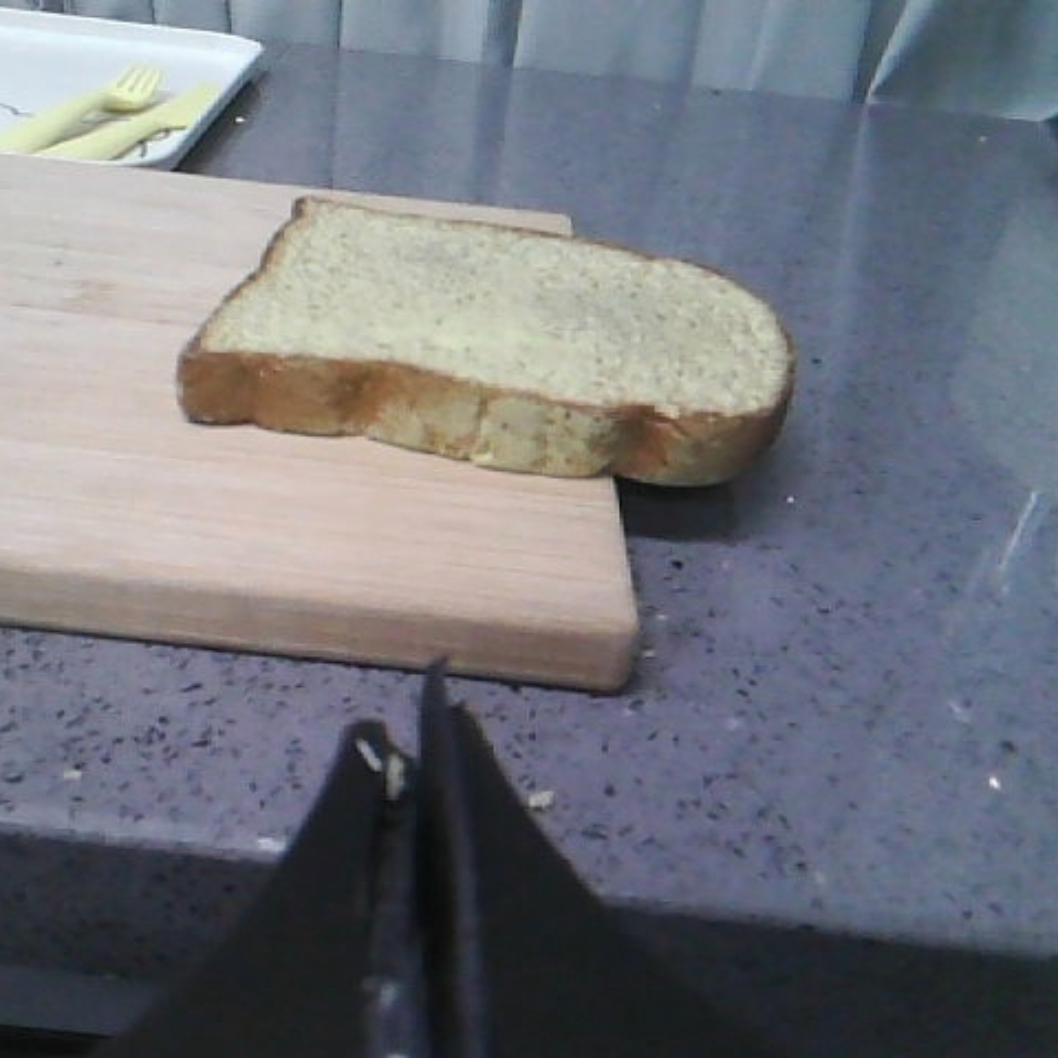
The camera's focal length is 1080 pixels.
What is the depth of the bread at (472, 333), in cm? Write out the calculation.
Actual size ~ 13.9 cm
Edges: (226, 295), (793, 383)
Apparent size = sqrt((793 - 226)**2 + (383 - 295)**2) = 574 px
Distance from the camera = focal length * actual size / apparent size = 1080 * 13.9 / 574 = 26.2 cm
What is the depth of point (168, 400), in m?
0.26
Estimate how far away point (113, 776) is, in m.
0.18
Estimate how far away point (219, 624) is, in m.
0.21
